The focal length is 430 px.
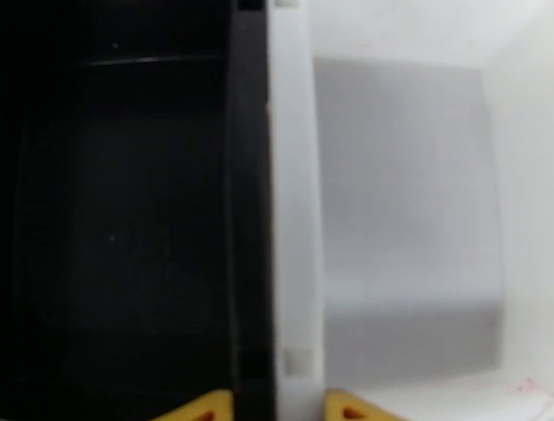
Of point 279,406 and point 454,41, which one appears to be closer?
point 279,406

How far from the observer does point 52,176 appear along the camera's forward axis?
0.168 meters

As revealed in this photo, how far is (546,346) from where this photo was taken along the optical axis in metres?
0.140

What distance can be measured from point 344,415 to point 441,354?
0.112 metres

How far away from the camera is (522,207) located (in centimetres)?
16.4

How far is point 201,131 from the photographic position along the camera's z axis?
0.174 m

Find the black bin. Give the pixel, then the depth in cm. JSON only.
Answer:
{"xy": [76, 183], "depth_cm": 16.8}

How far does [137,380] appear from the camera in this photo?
15.8 cm

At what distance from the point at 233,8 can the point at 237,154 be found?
40 mm

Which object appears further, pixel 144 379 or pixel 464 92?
pixel 464 92

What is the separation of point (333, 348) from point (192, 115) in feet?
0.371

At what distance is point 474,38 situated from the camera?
161 mm

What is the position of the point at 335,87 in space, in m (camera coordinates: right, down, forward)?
(0.027, -0.055, 0.185)

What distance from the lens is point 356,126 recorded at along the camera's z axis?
0.601 ft

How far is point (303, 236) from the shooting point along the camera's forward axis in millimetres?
94

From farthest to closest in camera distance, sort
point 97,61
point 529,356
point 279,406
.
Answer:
point 97,61 → point 529,356 → point 279,406

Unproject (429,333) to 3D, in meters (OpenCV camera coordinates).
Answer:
(0.067, 0.053, 0.172)
